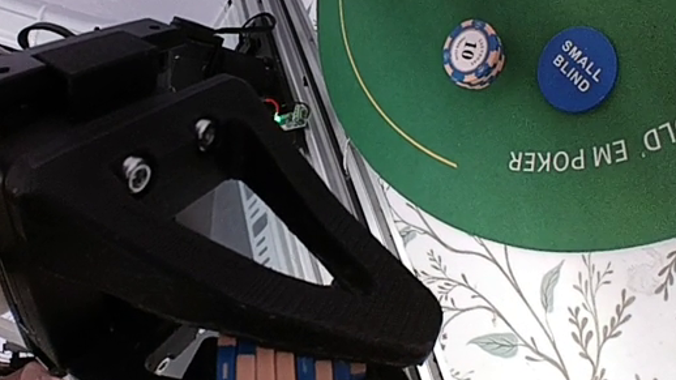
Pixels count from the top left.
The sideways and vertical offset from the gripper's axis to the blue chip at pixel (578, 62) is 15.5 cm right and 3.3 cm up.
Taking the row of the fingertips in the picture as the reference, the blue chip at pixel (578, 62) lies above it.
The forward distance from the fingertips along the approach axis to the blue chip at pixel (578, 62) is 13.6 cm.
